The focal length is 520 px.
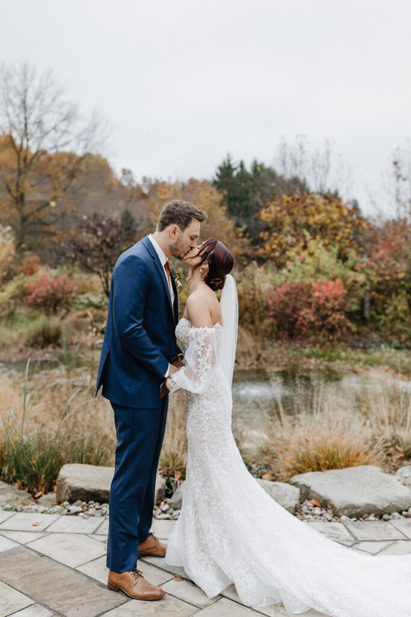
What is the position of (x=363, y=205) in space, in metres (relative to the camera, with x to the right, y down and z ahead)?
(5.47, -3.56, 18.00)

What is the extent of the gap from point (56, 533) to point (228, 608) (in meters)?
1.34

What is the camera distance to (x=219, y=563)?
2.69m

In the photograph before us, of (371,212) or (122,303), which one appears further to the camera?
(371,212)

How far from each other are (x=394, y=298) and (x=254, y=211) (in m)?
12.6

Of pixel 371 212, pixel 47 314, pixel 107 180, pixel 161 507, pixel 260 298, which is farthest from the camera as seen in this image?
pixel 107 180

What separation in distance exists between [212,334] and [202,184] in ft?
75.9

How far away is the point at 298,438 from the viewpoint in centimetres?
461

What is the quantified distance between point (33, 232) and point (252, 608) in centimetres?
2194

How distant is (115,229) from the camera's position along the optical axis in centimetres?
1202

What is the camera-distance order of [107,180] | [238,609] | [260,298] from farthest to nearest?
[107,180] → [260,298] → [238,609]

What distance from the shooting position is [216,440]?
2.84 m

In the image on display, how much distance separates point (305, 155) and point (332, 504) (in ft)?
62.3

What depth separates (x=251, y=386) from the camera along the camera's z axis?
26.4 ft

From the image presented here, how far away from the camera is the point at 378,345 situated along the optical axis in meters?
11.3

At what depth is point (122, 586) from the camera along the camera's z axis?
2590mm

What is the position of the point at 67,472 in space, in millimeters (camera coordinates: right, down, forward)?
(-1039, 1237, 3932)

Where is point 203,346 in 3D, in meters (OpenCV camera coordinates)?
(-0.01, 0.20, 2.73)

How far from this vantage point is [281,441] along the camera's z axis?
15.8ft

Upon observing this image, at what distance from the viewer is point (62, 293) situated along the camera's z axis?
1377 cm

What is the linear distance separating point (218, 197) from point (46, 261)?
7.96 meters

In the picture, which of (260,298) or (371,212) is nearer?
(260,298)

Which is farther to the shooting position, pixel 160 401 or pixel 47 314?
pixel 47 314
